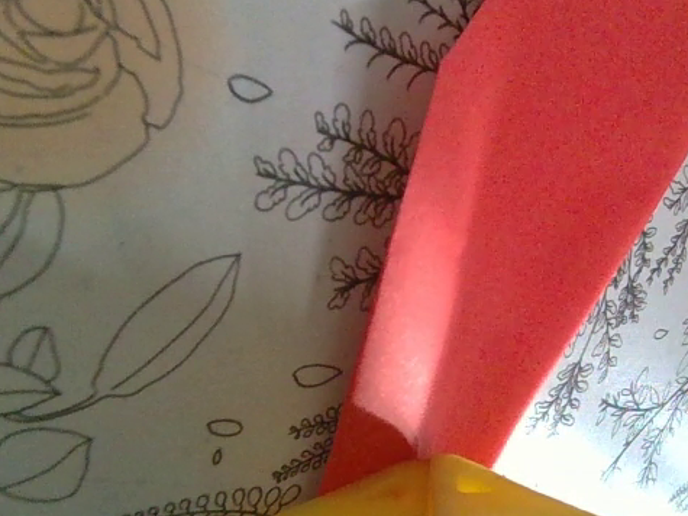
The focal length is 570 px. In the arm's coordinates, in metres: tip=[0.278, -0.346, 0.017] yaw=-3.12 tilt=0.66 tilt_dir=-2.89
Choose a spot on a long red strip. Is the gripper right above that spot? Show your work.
Long red strip: at (585, 76)
Where the gripper would land: (424, 480)
Error right in the image ~ 0.025 m
Error up in the image ~ 0.064 m
Image right, in the arm's axes = (cos(yaw), sin(yaw)) = (cos(-3.12), sin(-3.12)) = (-1.000, -0.022)
Image up, in the arm's axes = (-sin(yaw), cos(yaw)) = (0.022, -1.000)
Move = error right * image right + error up * image up = 0.025 * (-1.000, -0.022) + 0.064 * (0.022, -1.000) = (-0.024, -0.065) m
Target = tip + move = (0.278, -0.346) + (-0.024, -0.065) = (0.254, -0.411) m
Length of the move = sqrt((-0.024)**2 + (-0.065)**2) = 0.069 m
Lined up (within 0.02 m)? 0.069 >= 0.02, so no
